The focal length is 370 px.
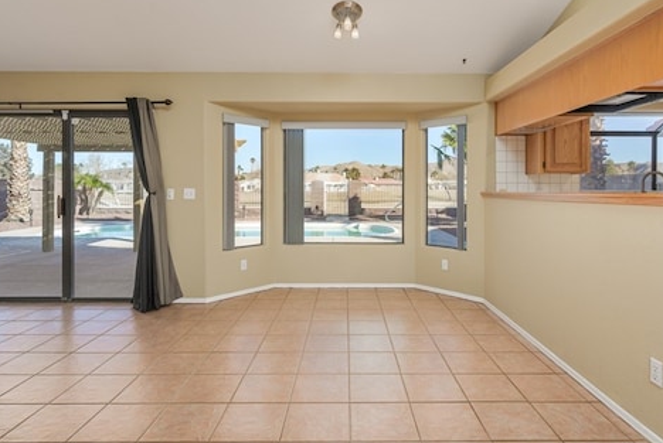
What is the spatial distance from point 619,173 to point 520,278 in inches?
94.2

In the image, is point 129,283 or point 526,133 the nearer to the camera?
point 526,133

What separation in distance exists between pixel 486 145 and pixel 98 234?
4534mm

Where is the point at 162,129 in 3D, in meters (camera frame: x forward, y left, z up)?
(4.25, 1.89, 1.05)

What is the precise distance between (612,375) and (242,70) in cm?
414

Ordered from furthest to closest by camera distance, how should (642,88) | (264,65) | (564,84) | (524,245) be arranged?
(264,65) → (524,245) → (564,84) → (642,88)

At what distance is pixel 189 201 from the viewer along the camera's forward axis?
171 inches

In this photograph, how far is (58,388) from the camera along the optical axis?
2.66 meters

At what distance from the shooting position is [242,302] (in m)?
4.43

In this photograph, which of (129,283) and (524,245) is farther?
(129,283)

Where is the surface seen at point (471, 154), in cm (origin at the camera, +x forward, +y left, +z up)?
(419, -162, 78)

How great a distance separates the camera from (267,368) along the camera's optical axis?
2835 millimetres

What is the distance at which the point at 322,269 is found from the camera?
496cm

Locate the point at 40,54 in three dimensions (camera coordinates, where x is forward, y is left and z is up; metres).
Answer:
(3.92, 3.01, 1.75)

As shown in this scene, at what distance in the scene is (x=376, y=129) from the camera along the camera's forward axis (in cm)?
474

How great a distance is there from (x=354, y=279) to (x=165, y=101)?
122 inches

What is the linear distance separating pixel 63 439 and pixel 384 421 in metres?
1.71

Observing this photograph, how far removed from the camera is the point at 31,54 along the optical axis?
392 cm

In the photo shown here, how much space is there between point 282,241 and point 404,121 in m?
2.23

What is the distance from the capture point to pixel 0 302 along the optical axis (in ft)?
14.9

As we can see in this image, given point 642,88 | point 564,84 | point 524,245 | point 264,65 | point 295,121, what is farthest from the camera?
point 295,121

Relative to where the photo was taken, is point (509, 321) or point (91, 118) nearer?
point (509, 321)

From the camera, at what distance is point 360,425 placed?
216cm
